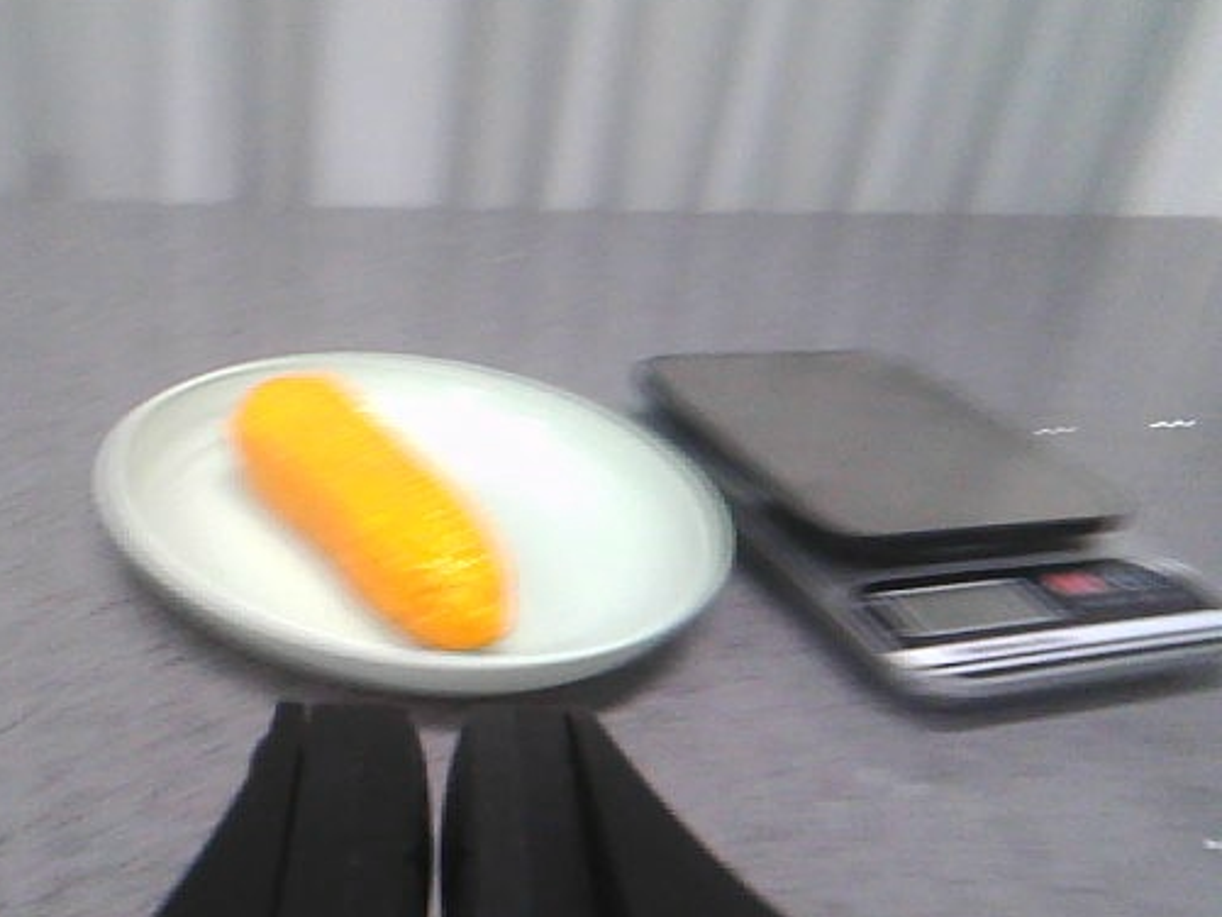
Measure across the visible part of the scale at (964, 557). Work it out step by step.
Physical span ≈ 20.1 cm
Opposite edges: (639, 373), (1149, 675)
Span in the image = √((1149 − 639)² + (675 − 373)²) = 593 px
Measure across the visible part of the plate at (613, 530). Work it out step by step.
Physical span ≈ 19.6 cm
Opposite edges: (96, 499), (730, 548)
Span in the image = √((730 − 96)² + (548 − 499)²) = 636 px
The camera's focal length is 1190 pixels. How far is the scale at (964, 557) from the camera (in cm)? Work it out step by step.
Depth = focal length × physical span / span in the image = 1190 × 20.1 / 593 = 40.3 cm
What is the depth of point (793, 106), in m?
0.867
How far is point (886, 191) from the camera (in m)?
0.929
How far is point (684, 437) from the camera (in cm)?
45.1
